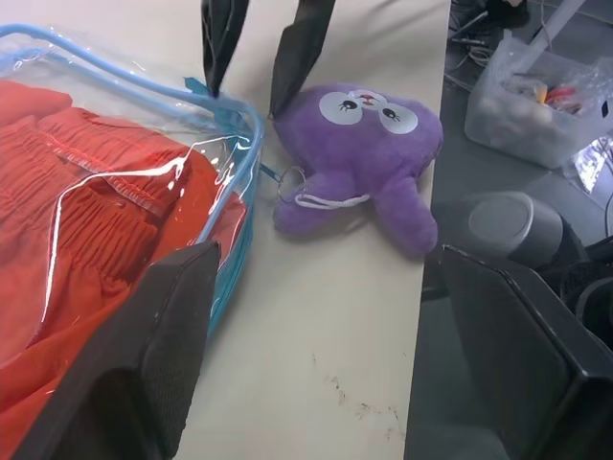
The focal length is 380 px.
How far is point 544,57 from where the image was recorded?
3.620 feet

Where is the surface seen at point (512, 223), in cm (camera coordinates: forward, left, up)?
(35.3, -19.4, 0.7)

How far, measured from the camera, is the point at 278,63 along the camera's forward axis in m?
0.22

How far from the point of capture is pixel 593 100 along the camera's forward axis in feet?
3.41

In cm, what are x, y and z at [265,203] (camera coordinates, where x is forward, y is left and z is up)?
(21.1, 2.2, 1.5)

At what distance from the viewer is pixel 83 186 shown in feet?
0.56

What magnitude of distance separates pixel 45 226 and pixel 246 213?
8.7 cm

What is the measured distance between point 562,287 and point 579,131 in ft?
3.20

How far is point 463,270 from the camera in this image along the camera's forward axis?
9.2 cm

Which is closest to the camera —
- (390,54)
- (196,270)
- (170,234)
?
(196,270)

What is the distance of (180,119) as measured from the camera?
23.3 centimetres

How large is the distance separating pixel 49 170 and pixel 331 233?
0.14 m

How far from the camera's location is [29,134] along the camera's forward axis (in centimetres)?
18.2

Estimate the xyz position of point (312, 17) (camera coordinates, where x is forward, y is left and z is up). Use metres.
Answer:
(0.197, -0.004, 0.111)

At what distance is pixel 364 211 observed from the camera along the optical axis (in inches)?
8.46

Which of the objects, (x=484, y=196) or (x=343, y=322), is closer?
(x=343, y=322)

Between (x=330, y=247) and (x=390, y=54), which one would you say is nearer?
(x=330, y=247)

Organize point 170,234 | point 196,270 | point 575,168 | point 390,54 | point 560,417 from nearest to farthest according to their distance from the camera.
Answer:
1. point 560,417
2. point 196,270
3. point 170,234
4. point 390,54
5. point 575,168

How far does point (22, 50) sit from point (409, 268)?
0.951 feet

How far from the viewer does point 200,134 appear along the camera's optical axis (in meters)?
0.23

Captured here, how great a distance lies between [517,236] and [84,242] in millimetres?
341

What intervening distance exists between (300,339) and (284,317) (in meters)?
0.01

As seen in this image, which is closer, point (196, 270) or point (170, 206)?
point (196, 270)
